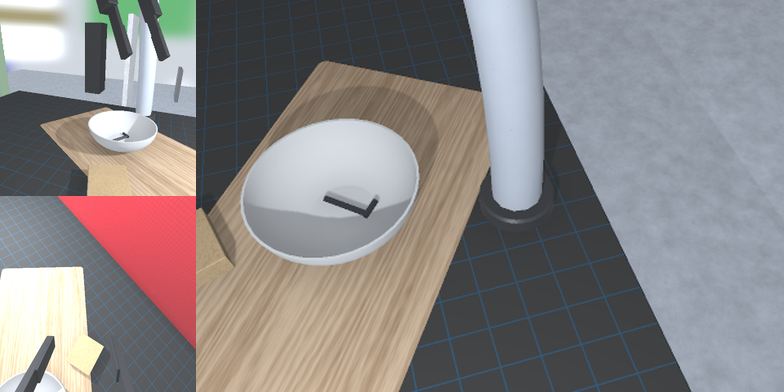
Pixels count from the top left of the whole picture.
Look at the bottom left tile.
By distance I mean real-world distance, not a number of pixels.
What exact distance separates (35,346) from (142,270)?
17.55 inches

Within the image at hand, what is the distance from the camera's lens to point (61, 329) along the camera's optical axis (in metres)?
0.391

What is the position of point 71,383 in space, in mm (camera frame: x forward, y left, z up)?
(348, 80, -274)

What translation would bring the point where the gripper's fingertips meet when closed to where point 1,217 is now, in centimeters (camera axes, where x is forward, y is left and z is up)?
(36.2, 41.1, 40.0)

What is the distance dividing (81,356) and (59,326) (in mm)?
125

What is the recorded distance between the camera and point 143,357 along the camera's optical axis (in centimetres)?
40.1

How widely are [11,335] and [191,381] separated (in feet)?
2.055

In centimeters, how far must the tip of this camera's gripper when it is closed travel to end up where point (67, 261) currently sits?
40.7

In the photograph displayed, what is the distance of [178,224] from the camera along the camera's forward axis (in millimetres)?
249

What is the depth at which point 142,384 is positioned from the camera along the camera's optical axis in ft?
1.233

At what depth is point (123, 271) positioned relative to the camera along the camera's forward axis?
0.495 meters

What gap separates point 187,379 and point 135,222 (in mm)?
541

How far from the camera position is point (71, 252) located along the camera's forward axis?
490 millimetres

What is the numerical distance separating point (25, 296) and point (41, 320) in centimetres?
10.7

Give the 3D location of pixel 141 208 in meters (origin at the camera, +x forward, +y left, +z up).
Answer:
(0.290, -0.109, 0.217)

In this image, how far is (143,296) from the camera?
47.3cm

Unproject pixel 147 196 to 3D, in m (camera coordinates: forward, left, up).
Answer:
(0.264, -0.114, 0.224)

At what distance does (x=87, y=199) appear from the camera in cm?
42.5

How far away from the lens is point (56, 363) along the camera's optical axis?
1.176 ft

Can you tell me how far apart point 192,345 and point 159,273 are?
1.036 ft
